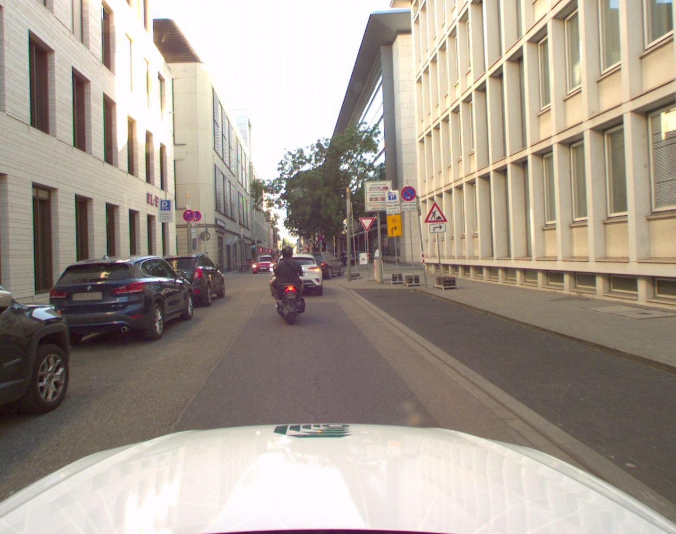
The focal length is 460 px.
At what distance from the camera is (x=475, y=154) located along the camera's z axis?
57.4ft

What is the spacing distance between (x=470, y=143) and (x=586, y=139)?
7.83 meters

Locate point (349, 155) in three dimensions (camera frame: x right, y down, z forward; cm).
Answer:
(70, -900, 3749)

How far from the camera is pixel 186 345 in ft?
25.7

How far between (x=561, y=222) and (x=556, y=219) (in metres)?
0.19

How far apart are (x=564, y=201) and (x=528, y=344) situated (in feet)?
21.1

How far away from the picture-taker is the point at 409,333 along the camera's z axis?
8679mm

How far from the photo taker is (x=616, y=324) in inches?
312

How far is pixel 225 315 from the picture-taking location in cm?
1149

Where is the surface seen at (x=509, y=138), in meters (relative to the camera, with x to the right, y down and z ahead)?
(5.30, -3.99, 14.79)

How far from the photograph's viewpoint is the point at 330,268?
25768 mm

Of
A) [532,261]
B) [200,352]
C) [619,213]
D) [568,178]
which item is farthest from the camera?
[532,261]

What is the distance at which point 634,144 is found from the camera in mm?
9646

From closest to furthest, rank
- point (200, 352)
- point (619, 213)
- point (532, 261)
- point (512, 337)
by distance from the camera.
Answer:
point (200, 352) → point (512, 337) → point (619, 213) → point (532, 261)

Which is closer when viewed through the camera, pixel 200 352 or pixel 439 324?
pixel 200 352

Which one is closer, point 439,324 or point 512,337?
point 512,337

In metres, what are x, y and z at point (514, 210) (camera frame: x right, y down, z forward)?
(5.46, -1.77, 14.88)

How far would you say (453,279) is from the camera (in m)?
19.6

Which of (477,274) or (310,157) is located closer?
(477,274)

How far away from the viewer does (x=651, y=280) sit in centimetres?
973

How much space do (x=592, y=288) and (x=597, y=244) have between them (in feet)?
3.90

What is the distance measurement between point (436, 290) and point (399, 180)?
31.5 metres

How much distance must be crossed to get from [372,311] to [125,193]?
487 inches
